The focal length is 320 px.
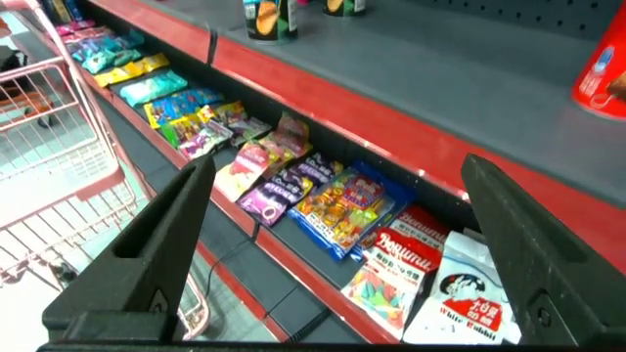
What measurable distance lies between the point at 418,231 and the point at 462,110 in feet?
1.419

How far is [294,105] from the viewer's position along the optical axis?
36.0 centimetres

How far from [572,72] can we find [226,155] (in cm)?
76.6

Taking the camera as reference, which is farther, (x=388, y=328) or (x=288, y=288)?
(x=288, y=288)

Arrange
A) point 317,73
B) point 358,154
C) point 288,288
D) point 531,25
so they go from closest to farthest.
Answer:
point 317,73
point 531,25
point 358,154
point 288,288

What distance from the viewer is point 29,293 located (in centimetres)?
120.8

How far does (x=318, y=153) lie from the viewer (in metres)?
0.892

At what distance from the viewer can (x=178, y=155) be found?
0.907m

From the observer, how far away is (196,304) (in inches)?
42.82

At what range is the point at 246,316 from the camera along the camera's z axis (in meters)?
1.084

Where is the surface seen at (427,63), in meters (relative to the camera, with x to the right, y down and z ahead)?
(0.132, -0.134, 0.376)

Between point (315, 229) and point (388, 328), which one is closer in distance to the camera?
point (388, 328)

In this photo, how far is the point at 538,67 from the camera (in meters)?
0.370

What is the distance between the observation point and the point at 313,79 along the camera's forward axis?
0.342 metres

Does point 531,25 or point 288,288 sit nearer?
point 531,25

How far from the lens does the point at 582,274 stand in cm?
7.3

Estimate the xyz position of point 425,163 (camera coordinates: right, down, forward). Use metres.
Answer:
(0.097, -0.012, 0.281)

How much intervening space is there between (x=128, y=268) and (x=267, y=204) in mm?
672

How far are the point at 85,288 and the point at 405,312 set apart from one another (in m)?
0.574

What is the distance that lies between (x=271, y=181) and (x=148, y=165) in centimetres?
95.0

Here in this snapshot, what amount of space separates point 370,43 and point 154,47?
1301mm

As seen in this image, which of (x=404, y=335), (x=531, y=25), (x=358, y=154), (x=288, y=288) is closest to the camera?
(x=531, y=25)

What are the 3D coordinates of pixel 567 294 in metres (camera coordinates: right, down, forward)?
(0.055, 0.025, 0.071)
